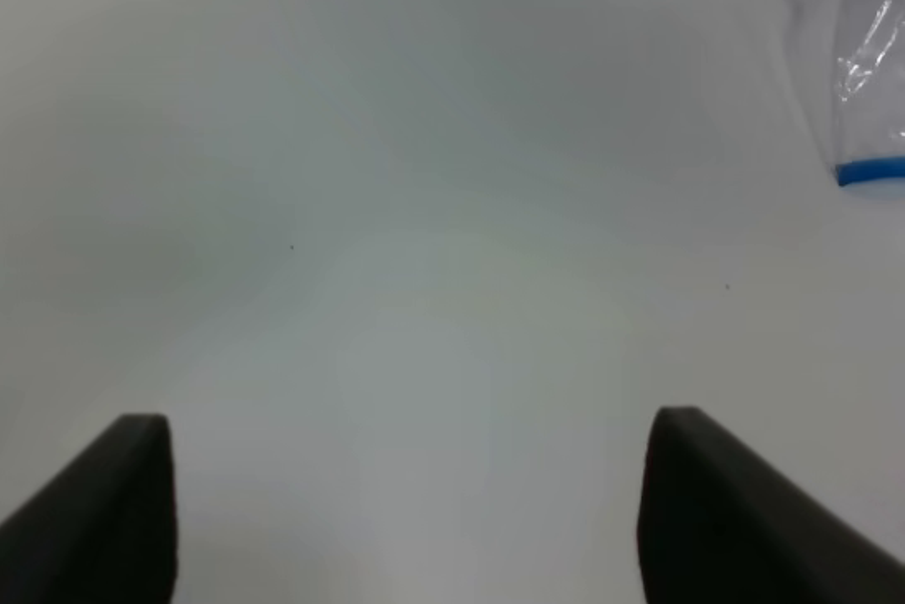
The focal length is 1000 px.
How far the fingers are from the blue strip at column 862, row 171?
14.9 inches
